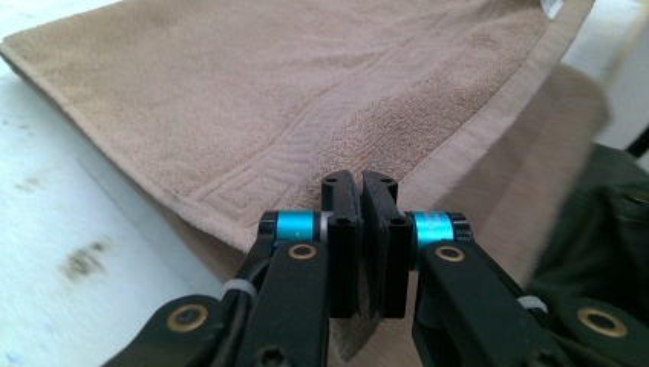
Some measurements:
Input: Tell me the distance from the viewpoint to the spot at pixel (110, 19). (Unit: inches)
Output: Around 11.1 in
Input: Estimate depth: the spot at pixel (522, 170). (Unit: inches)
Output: Around 9.1 in
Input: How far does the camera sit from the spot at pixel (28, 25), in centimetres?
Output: Around 30.1 cm
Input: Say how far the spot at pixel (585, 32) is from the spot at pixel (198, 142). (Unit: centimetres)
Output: Around 42.1 cm
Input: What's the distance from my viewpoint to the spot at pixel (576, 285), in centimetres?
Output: Around 27.2 cm
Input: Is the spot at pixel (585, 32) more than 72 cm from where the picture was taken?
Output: Nope
